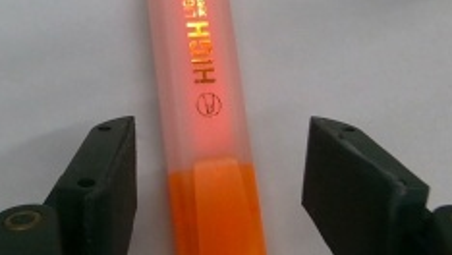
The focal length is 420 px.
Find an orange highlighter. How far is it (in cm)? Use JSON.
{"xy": [211, 170], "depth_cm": 11.7}
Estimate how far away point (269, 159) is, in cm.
13.1
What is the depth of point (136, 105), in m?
0.128
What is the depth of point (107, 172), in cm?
7.9
